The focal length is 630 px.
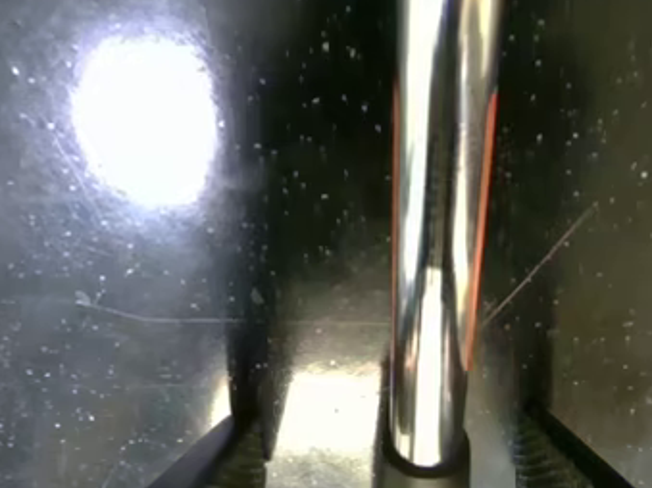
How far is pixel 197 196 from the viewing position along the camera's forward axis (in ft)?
0.261

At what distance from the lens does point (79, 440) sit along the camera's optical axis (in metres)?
0.103

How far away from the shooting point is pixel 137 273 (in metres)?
0.086

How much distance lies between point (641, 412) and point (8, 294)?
9.2 centimetres

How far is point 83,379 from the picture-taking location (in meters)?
0.097

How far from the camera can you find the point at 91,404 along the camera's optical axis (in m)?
0.099

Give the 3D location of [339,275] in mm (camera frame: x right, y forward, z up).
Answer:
(2, 83, -4)

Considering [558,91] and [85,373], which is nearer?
[558,91]

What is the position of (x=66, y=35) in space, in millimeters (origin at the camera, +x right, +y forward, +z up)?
(-28, 71, 23)

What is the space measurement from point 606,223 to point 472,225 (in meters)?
0.021

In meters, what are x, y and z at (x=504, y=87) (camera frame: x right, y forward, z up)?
(0.020, 0.069, 0.018)

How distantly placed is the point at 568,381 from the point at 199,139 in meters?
0.061

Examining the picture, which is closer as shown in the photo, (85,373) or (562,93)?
(562,93)

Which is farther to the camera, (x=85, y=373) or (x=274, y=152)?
(x=85, y=373)

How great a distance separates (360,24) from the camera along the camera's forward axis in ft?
0.219

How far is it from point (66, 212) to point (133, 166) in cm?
1.2

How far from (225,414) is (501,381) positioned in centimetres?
4.2

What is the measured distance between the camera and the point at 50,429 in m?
0.103

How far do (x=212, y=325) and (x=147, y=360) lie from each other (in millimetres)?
12

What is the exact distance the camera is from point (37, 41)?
7.2 cm

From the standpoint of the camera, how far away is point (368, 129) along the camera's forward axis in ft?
0.239
